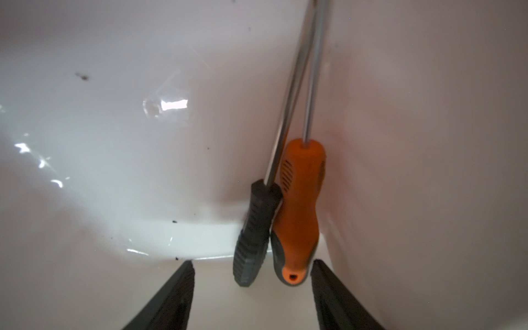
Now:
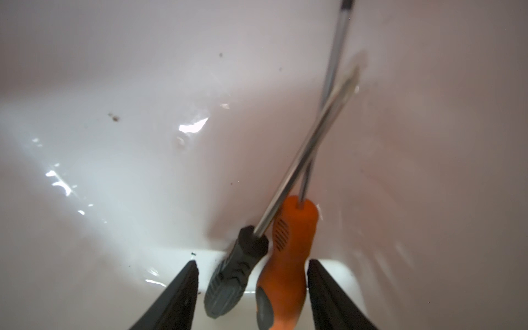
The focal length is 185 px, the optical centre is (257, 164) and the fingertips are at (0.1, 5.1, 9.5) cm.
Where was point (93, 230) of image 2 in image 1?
[71, 201]
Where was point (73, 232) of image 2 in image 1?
[50, 203]
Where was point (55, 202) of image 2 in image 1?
[27, 172]
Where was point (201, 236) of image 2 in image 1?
[189, 207]
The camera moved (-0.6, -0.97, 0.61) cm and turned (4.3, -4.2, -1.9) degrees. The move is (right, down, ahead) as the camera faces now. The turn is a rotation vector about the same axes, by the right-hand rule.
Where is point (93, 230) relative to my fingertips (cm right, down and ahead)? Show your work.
Same point in image 1: (71, 201)
Lens distortion: small, but non-square pixels can throw off triangulation
Estimated depth ≈ 9.6 cm
Right of the camera ≈ -8.5 cm
Down from the camera ≈ 3.2 cm
Offset = (right, down, depth) - fingertips = (-8.5, 3.2, 9.6) - (0.1, 5.1, 9.5) = (-8.6, -1.9, 0.1) cm
Between the fingers? no
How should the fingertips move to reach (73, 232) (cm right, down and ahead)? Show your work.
Same point in image 1: (50, 203)
Lens distortion: small, but non-square pixels can throw off triangulation
Estimated depth ≈ 9.0 cm
Right of the camera ≈ -9.0 cm
Down from the camera ≈ 3.1 cm
Offset = (right, down, depth) - fingertips = (-9.0, 3.1, 9.0) - (0.1, 5.1, 9.5) = (-9.1, -2.0, -0.5) cm
Between the fingers? no
